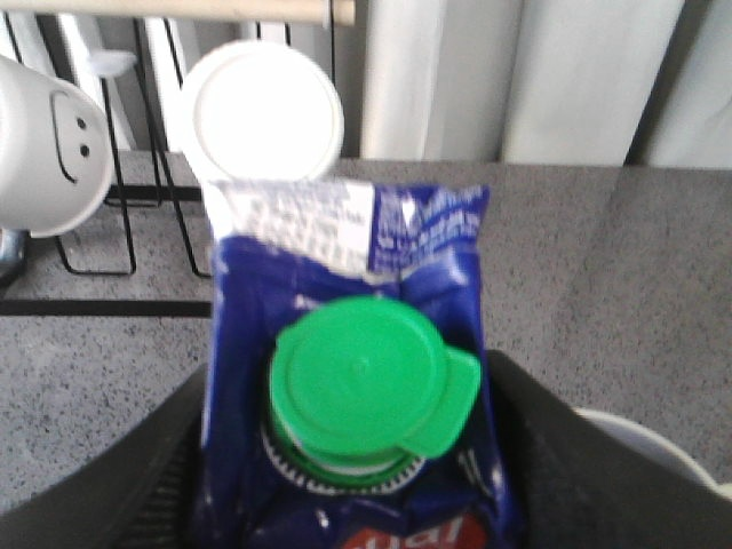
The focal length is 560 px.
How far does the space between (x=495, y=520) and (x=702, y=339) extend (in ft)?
1.11

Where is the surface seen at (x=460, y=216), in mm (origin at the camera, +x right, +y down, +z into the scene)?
(15, -5, 92)

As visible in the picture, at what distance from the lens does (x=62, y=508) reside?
6.5 cm

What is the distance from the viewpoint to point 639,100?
1.570ft

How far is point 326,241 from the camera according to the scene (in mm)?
93

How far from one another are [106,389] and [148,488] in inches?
10.85

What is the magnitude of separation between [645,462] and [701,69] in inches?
19.97

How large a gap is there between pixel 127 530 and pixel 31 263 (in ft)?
1.24

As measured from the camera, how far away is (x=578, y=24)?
0.45 meters

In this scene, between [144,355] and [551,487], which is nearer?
[551,487]

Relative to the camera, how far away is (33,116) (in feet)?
0.84

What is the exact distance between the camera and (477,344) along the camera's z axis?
8.8cm

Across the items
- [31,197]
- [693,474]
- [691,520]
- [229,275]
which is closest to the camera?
[691,520]

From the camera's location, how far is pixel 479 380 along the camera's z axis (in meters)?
0.08

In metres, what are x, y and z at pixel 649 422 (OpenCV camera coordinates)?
(0.155, 0.095, 0.310)

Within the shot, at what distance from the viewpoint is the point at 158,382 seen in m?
0.32

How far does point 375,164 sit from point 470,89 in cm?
10.6

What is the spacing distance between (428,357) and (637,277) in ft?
1.22

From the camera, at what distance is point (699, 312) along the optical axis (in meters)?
0.38

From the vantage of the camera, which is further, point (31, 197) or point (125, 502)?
point (31, 197)

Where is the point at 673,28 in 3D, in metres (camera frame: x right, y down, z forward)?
(0.237, -0.171, 0.437)

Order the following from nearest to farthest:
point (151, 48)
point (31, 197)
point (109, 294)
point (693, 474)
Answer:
point (693, 474) → point (31, 197) → point (109, 294) → point (151, 48)

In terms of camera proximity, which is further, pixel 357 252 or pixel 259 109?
pixel 259 109
